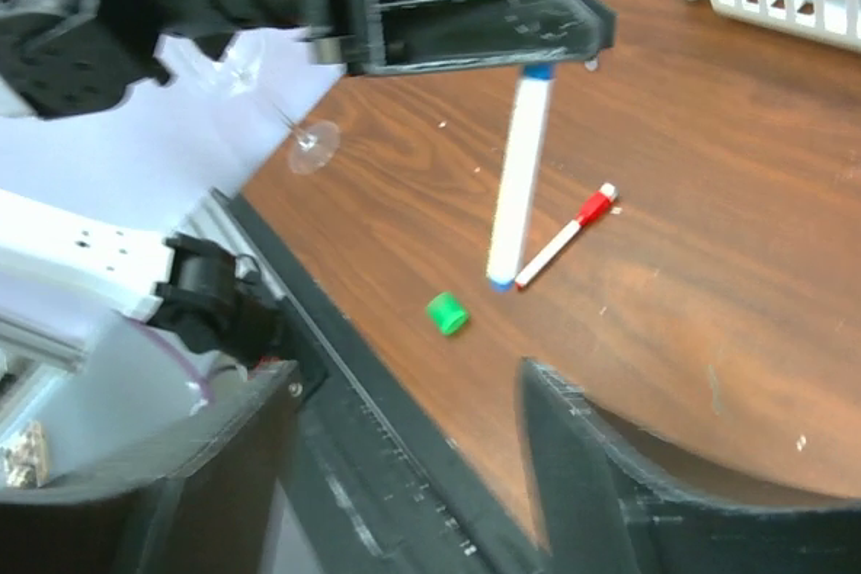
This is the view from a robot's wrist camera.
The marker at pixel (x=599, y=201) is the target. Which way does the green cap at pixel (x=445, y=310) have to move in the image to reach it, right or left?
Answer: Right.
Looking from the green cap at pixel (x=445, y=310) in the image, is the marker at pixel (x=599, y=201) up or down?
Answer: Up.
